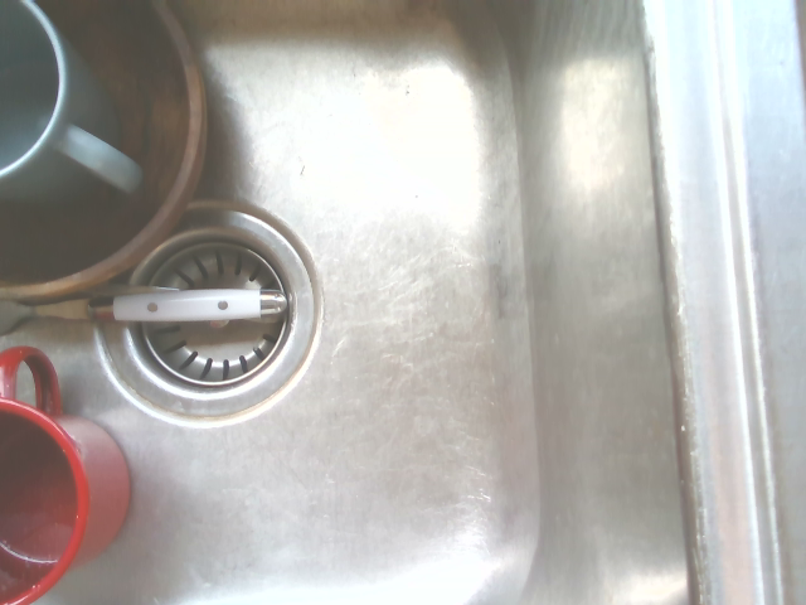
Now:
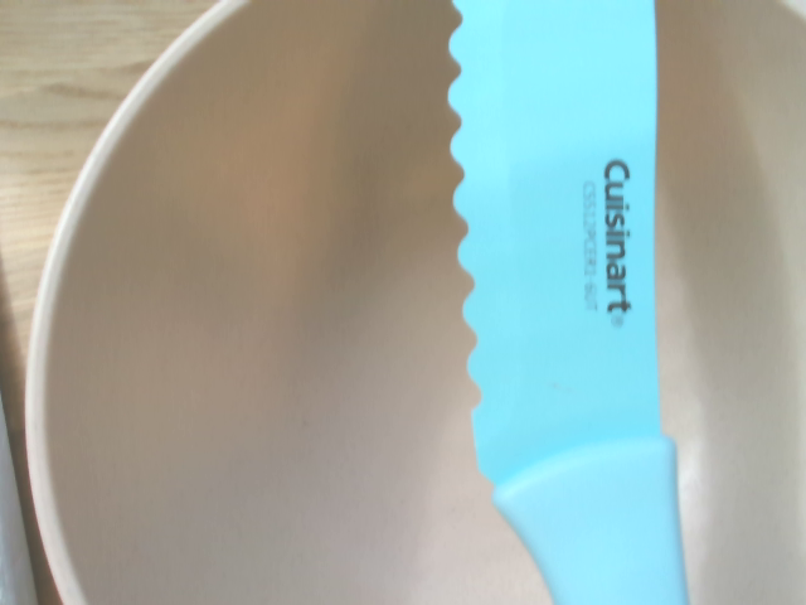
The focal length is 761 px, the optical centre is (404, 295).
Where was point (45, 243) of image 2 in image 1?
out of view
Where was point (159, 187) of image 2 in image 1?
out of view
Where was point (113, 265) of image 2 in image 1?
out of view
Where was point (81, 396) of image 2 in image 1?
out of view
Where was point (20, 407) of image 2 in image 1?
out of view
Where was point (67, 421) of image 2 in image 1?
out of view
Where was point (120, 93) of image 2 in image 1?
out of view
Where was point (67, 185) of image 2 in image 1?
out of view
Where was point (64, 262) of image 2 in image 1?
out of view
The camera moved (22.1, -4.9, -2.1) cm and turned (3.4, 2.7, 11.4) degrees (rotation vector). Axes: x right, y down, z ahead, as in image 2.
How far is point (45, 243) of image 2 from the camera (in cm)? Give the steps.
Match in image 1: out of view, so can't triangulate
Depth by eye ≈ 23.6 cm
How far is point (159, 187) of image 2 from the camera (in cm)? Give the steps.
Match in image 1: out of view, so can't triangulate
Depth by eye ≈ 16.2 cm
